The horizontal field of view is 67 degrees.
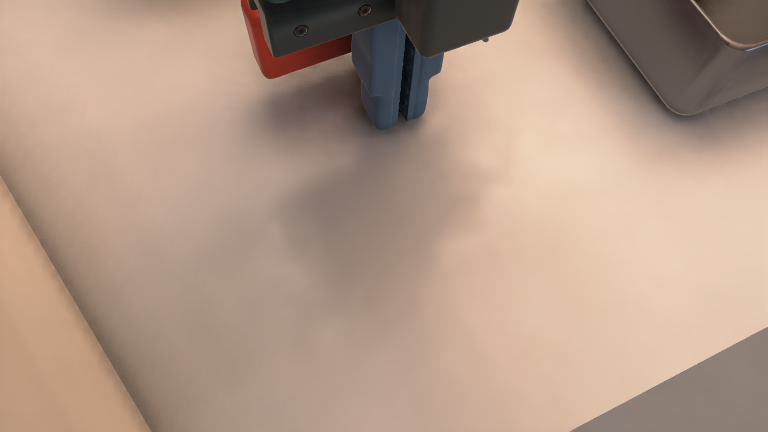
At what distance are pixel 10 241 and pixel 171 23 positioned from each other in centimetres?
13.8

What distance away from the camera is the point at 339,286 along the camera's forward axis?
0.237 metres

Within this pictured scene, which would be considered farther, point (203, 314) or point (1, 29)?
point (1, 29)

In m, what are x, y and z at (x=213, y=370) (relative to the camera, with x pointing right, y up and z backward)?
(-0.065, -0.059, -0.222)

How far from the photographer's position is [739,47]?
232 mm

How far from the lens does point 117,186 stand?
25.4cm

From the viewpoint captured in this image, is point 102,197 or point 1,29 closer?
point 102,197

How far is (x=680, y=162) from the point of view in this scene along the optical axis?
26.7cm

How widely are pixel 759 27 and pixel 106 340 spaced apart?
34.4 centimetres

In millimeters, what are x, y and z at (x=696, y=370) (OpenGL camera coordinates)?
(616, -304, -1138)

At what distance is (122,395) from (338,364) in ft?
0.251

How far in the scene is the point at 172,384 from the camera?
0.719 ft

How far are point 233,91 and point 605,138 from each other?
0.178m

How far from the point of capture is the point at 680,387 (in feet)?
3.687

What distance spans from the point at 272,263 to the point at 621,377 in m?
0.146

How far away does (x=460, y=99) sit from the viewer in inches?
10.96

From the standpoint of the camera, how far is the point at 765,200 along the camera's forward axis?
0.853 feet

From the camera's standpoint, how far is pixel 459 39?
0.172 meters

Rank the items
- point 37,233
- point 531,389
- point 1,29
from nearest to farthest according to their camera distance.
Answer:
point 531,389, point 37,233, point 1,29

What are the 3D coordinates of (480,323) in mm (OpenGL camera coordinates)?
(39, -43, -233)

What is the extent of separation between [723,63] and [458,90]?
113 millimetres

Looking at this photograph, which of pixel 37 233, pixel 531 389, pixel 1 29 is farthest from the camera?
pixel 1 29

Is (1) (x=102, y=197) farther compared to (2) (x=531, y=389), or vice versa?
(1) (x=102, y=197)
